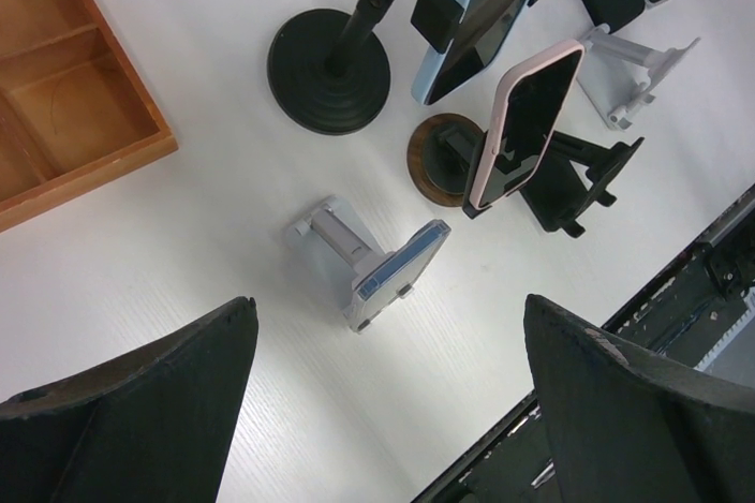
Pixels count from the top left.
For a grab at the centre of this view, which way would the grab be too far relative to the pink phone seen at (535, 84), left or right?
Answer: left
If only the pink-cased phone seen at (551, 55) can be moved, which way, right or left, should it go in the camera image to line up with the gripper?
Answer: left
